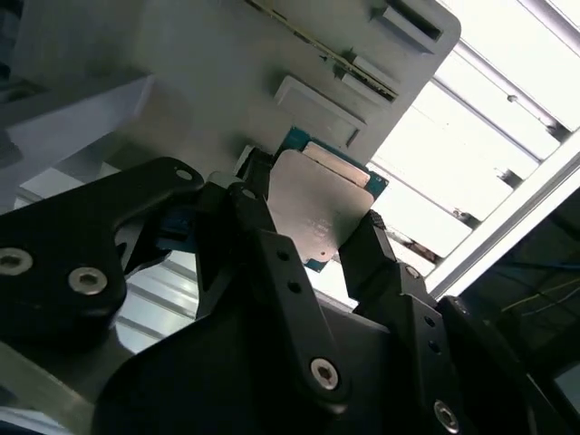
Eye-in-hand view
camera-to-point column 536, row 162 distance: 0.243 meters
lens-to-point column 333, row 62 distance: 0.208 meters
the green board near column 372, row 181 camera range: 0.143 meters
